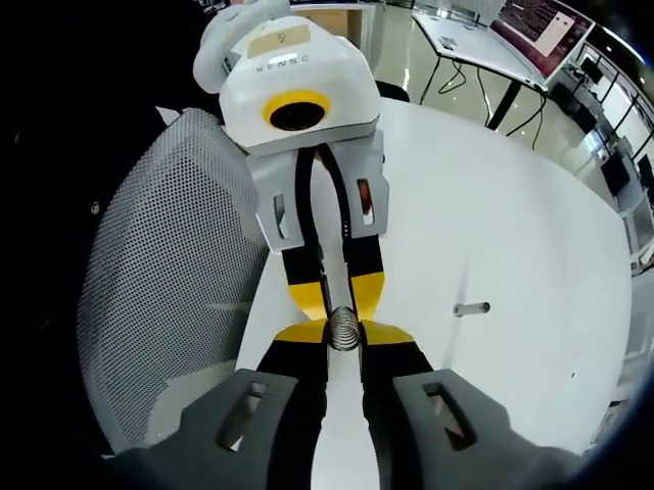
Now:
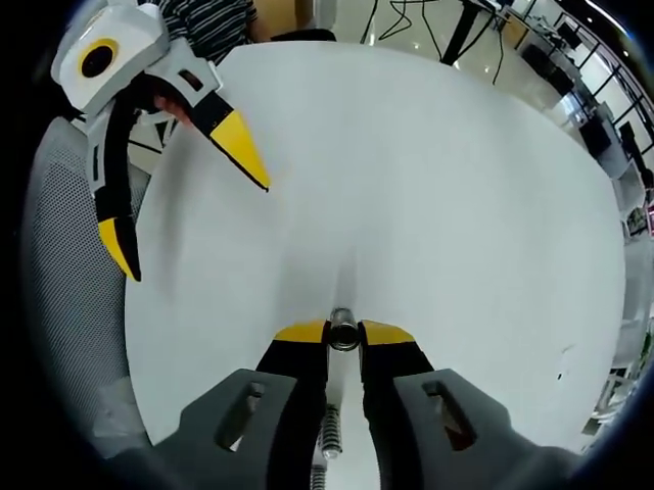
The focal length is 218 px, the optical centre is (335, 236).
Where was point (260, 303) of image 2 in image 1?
[414, 311]
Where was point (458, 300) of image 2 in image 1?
[514, 311]
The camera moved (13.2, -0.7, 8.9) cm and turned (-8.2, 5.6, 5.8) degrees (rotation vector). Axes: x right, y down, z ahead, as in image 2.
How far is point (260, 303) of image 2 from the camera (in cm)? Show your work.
Same point in image 1: (414, 311)
Lens distortion: too large to triangulate
Depth ≈ 15.4 cm
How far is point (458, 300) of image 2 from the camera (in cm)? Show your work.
Same point in image 1: (514, 311)
Lens distortion: too large to triangulate
Depth ≈ 16.2 cm
